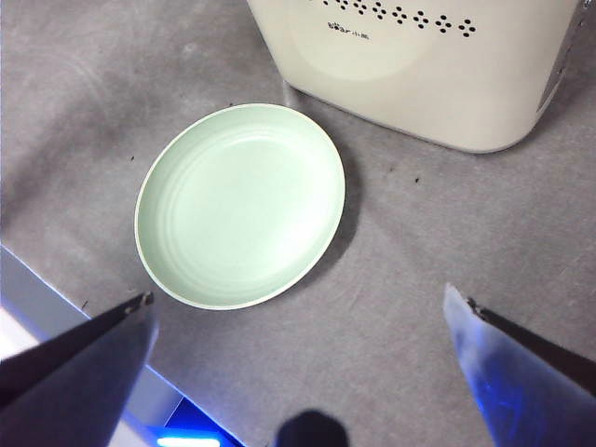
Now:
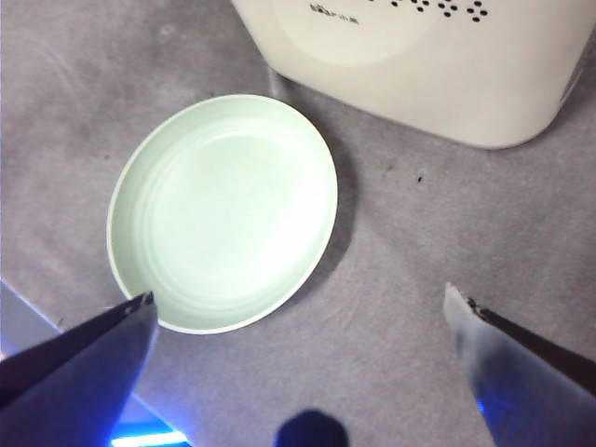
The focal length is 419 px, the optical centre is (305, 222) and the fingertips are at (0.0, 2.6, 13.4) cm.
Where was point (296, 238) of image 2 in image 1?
[306, 230]
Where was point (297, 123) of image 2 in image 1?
[309, 129]
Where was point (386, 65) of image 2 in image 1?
[390, 77]
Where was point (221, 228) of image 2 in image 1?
[237, 221]
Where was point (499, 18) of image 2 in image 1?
[485, 34]
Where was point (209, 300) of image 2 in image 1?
[226, 283]
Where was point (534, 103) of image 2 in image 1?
[515, 111]
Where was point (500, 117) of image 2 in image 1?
[487, 122]
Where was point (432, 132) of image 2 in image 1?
[428, 138]
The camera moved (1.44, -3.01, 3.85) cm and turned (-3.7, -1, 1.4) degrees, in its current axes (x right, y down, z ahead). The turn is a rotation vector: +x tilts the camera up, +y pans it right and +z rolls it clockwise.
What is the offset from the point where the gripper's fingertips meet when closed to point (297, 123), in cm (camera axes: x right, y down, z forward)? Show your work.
Same point in image 1: (309, 129)
Lens distortion: small
Without the rotation = (309, 129) rotated by (3.7, 1, -1.4) degrees = (314, 100)
Parallax in y = 100 − 123 = -23 px
Pixels from centre = 100 − 222 = -122 px
Depth = (focal length × move down − pixels from centre × move ahead) / parallax = (419 × (-3.01) − (-122) × 3.85) / (-23) = (-1261.19 − (-469.7)) / (-23) = -791.49 / (-23) = 34.4 cm
Right of the camera = (x − centre x) × depth / focal length = (297 − 305) × 34.4 / 419 = -0.7 cm
Down from the camera = (y − centre y) × depth / focal length = (123 − 222) × 34.4 / 419 = -8.1 cm
From the fingertips = (right, down, depth) − fingertips = (-0.7, -8.1, 34.4) − (0.0, 2.6, 13.4) = (-0.7, -10.7, 21.0) cm
Between the fingers? no
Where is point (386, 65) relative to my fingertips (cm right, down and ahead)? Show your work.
Same point in image 1: (390, 77)
Lens distortion: small
Without the rotation = (390, 77) rotated by (3.7, 1, -1.4) degrees = (396, 43)
Parallax in y = 43 − 65 = -22 px
Pixels from centre = 43 − 222 = -179 px
Depth = (focal length × move down − pixels from centre × move ahead) / parallax = (419 × (-3.01) − (-179) × 3.85) / (-22) = (-1261.19 − (-689.15)) / (-22) = -572.04 / (-22) = 26.0 cm
Right of the camera = (x − centre x) × depth / focal length = (386 − 305) × 26.0 / 419 = 5.0 cm
Down from the camera = (y − centre y) × depth / focal length = (65 − 222) × 26.0 / 419 = -9.7 cm
From the fingertips = (right, down, depth) − fingertips = (5.0, -9.7, 26.0) − (0.0, 2.6, 13.4) = (5.0, -12.3, 12.6) cm
Between the fingers? no
